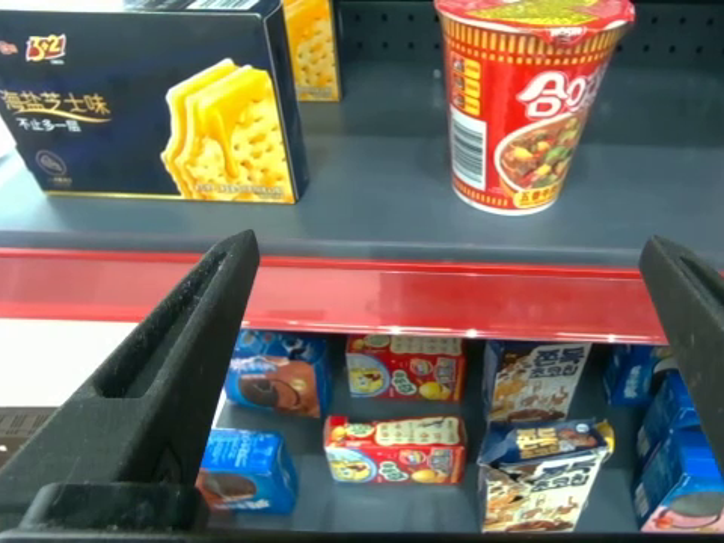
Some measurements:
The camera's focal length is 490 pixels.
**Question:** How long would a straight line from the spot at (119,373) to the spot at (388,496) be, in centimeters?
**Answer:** About 48.4 centimeters, straight-line.

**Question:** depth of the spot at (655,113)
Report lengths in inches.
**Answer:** Approximately 13.2 inches.

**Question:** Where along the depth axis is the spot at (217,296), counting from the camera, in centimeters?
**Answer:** The depth is 10.4 centimeters.

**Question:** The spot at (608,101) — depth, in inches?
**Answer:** It's 14.0 inches away.

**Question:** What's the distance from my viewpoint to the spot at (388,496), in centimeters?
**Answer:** I'd estimate 51.1 centimeters.

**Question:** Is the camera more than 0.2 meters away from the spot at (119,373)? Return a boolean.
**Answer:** false

